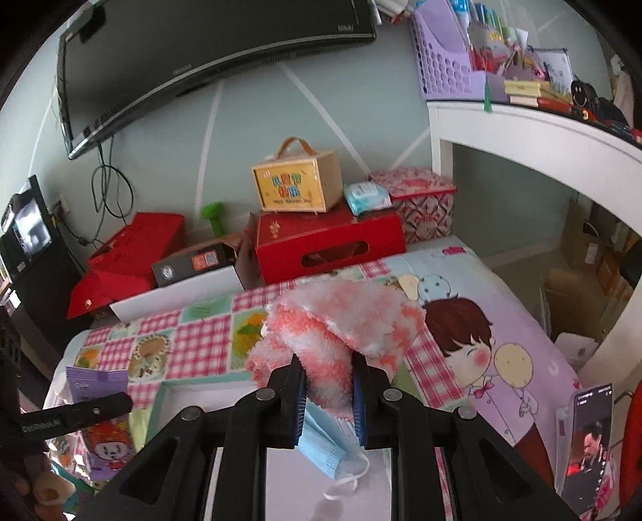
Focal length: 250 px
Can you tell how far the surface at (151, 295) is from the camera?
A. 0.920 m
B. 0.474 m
B
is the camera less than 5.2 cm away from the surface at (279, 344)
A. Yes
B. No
B
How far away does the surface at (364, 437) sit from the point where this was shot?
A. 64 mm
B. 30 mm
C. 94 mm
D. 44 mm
A
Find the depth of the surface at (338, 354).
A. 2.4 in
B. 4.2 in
B
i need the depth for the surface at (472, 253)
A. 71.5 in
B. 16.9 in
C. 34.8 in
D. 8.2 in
B
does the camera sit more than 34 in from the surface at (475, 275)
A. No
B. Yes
A
